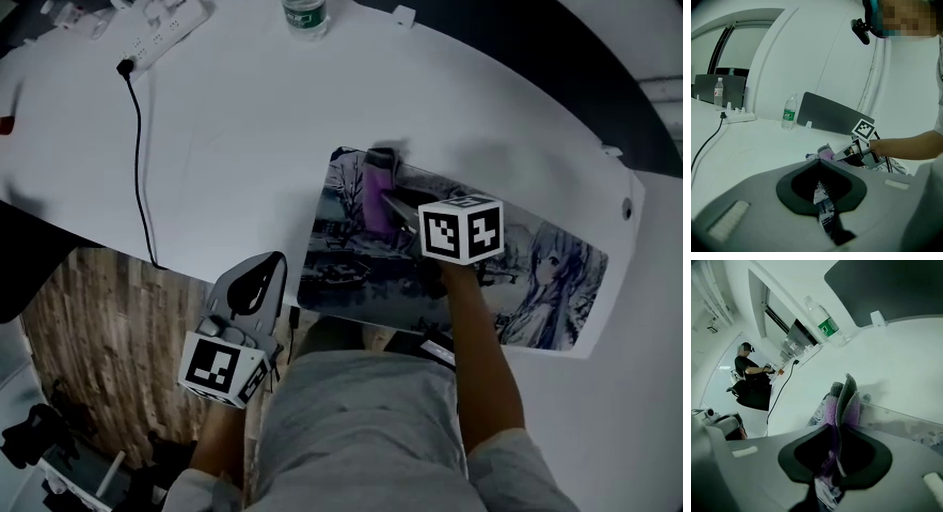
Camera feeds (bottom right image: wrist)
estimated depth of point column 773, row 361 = 2419 millimetres.
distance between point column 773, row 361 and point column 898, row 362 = 2799 millimetres.
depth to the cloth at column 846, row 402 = 104 millimetres.
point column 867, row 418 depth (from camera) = 101 millimetres.
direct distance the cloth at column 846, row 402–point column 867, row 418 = 41 millimetres.
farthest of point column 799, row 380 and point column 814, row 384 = Point column 799, row 380.
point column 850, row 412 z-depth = 100 millimetres.
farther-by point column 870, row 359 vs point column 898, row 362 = 56 millimetres.
